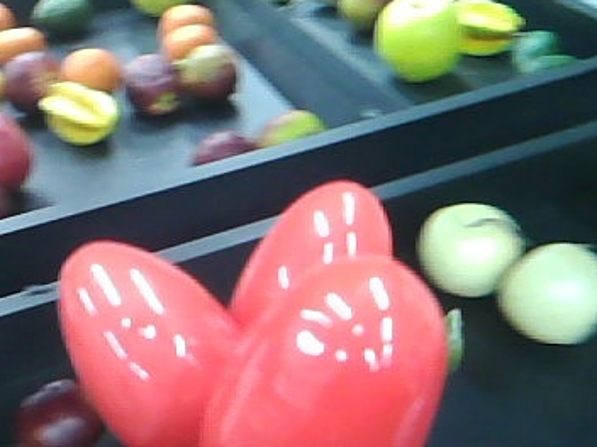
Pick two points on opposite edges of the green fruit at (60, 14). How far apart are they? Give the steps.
Physical size ≈ 9.7 cm
Edge pixels: (31, 14), (94, 14)
Apparent size = 94 − 31 = 63 px
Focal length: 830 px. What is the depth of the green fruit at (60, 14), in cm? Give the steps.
Depth = focal length × physical size ÷ apparent size = 830 × 9.7 ÷ 63 = 127.8 cm
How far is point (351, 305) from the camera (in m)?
0.101
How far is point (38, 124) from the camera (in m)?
1.105
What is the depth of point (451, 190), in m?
0.800
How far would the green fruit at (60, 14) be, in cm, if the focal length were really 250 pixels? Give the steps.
Depth = focal length × physical size ÷ apparent size = 250 × 9.7 ÷ 63 = 38.5 cm
